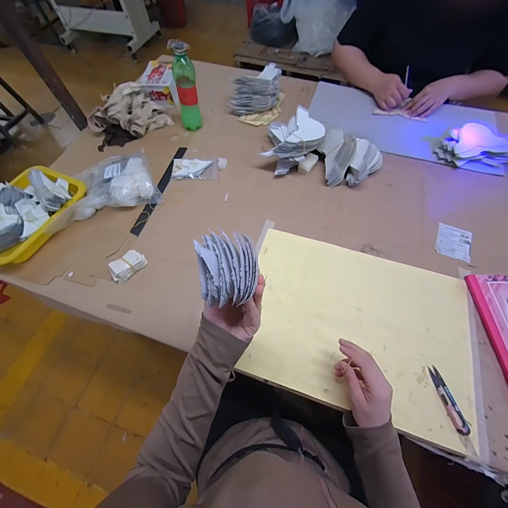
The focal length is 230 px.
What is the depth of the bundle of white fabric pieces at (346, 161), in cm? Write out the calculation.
Opposite edges: (318, 151), (380, 151)
Real size ≈ 16.4 cm
Size in the image = 380 − 318 = 62 px
Distance = focal length × real size / size in the image = 230 × 16.4 / 62 = 60.8 cm
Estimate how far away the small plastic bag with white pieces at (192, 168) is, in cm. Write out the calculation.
Opposite edges: (172, 169), (218, 169)
Real size ≈ 13.1 cm
Size in the image = 218 − 172 = 46 px
Distance = focal length × real size / size in the image = 230 × 13.1 / 46 = 65.5 cm
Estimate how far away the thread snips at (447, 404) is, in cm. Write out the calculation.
Opposite edges: (429, 367), (467, 436)
Real size ≈ 13.7 cm
Size in the image = √((467 − 429)² + (436 − 367)²) = 79 px
Distance = focal length × real size / size in the image = 230 × 13.7 / 79 = 39.9 cm
